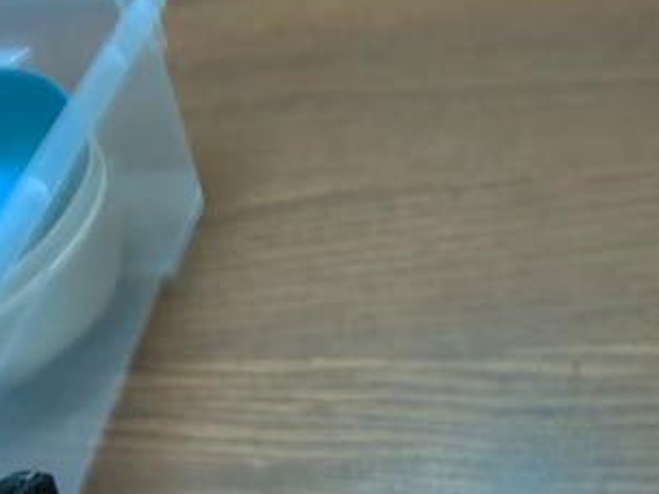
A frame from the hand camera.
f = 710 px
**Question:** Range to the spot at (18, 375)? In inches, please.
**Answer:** 11.3 inches

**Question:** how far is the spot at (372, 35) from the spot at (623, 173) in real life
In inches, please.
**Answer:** 8.9 inches

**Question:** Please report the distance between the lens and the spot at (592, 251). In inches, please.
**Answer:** 14.3 inches

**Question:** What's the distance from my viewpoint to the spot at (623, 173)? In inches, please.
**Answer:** 15.6 inches

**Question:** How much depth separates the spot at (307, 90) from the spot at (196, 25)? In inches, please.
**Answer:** 3.3 inches

